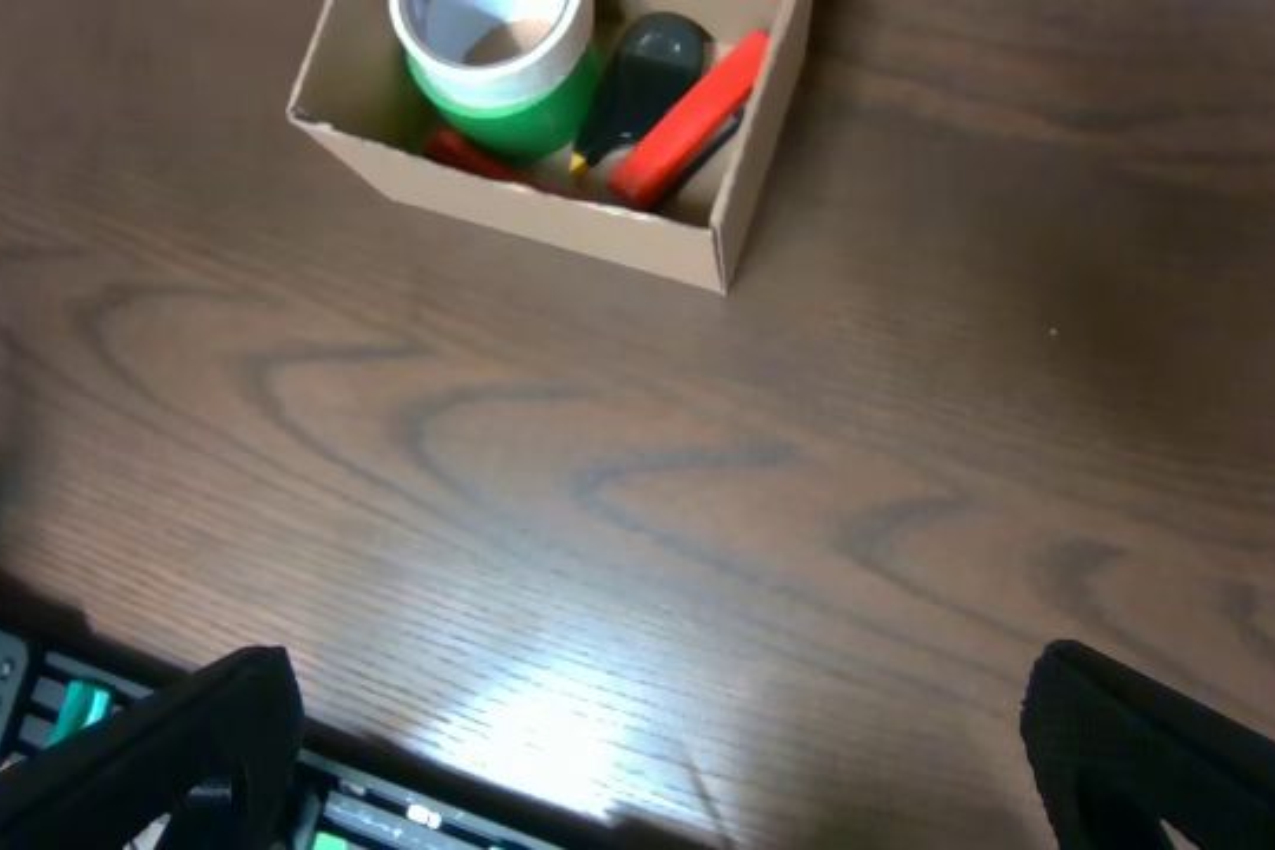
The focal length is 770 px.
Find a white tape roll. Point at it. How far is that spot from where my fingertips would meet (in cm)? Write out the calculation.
Where the fingertips would meet: pixel (655, 703), depth ≈ 9.5 cm
White tape roll: pixel (471, 81), depth ≈ 30.8 cm
Forward = object depth − fingertip depth = 30.8 − 9.5 = 21.3 cm
Right of the fingertips ≈ -7.5 cm
Down from the fingertips ≈ -17.2 cm
Straight-line distance = √(forward² + right² + down²) = √(21.3² + (-7.5)² + (-17.2)²) = 28.4 cm
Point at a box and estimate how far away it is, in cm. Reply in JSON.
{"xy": [362, 109], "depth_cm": 36.1}
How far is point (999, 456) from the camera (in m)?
0.362
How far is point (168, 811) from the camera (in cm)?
7.4
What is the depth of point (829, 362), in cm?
37.7
